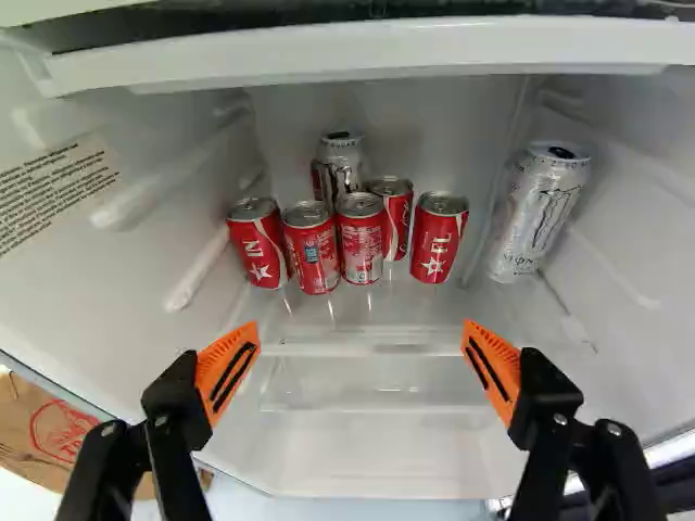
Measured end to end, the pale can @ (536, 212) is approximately 15.1 cm.
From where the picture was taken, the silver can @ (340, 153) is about 28.6 cm away.
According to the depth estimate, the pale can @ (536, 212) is 25.5 cm from the camera.
